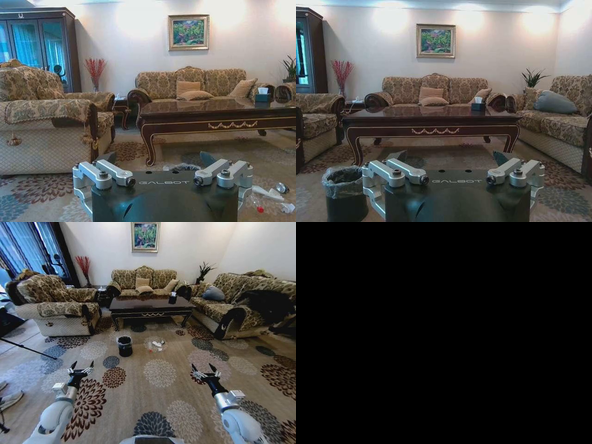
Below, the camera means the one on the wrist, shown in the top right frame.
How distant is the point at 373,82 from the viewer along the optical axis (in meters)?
3.731

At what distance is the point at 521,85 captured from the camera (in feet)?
12.930

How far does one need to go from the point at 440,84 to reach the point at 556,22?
284.8cm

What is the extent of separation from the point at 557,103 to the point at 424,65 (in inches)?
99.21

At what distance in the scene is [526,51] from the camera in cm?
386.3

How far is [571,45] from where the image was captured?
351.8 cm

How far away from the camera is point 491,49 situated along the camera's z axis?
3.812 meters

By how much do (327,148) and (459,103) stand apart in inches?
89.75

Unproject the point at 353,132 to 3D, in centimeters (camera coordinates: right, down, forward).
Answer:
(-83.0, 19.0, 170.4)

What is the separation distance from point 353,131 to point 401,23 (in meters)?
2.745

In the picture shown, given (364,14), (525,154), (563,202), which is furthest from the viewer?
(364,14)

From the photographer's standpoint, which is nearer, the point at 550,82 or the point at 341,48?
the point at 341,48

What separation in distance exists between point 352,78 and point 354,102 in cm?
99.0

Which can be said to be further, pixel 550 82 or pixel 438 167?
pixel 550 82

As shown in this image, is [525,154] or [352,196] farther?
[525,154]

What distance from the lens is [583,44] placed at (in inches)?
128.00

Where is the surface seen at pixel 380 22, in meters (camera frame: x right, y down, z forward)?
(-1.220, -1.788, 3.593)

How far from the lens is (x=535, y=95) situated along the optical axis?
258.2 cm

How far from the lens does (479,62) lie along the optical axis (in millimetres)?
3834

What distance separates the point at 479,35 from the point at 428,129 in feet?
9.251

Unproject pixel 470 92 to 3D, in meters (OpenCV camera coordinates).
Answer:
(0.567, -0.393, 3.548)

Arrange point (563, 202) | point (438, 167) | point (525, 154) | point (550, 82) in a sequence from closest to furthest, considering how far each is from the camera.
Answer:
1. point (563, 202)
2. point (438, 167)
3. point (525, 154)
4. point (550, 82)

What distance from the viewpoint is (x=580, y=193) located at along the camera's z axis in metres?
1.352
